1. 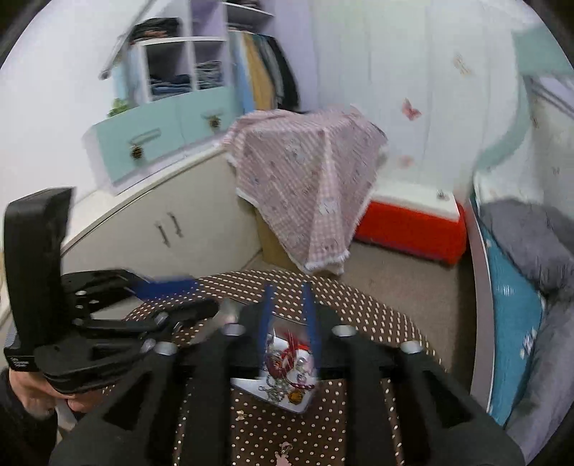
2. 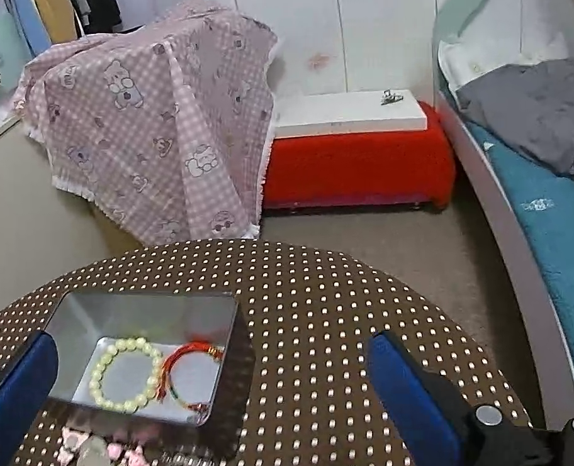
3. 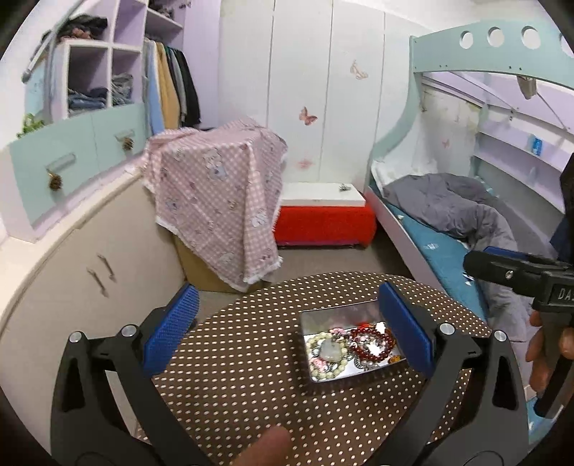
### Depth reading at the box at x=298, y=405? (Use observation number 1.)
0.151 m

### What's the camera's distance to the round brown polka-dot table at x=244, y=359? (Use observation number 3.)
0.249 m

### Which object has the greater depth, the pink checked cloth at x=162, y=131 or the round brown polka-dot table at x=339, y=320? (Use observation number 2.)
The pink checked cloth

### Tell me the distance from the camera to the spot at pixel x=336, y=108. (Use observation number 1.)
1.261 m

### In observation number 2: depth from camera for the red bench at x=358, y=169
1.367 m

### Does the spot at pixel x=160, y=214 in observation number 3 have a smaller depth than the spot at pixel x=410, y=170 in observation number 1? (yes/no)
Yes

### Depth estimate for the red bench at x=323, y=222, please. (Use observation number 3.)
1.418 m

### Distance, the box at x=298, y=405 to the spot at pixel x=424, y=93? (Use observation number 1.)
1.510 m

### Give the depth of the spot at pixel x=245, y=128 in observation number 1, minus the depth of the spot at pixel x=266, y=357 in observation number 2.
0.652 m

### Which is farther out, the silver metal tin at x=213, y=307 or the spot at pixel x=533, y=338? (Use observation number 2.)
The spot at pixel x=533, y=338

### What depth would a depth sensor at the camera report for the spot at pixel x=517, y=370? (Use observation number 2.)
0.908 m

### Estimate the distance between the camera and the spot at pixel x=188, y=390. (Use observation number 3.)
0.195 m

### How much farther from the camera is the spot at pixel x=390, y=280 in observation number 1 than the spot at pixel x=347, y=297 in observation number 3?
0.821 m

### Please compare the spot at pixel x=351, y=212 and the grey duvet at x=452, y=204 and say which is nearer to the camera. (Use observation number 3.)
The grey duvet at x=452, y=204

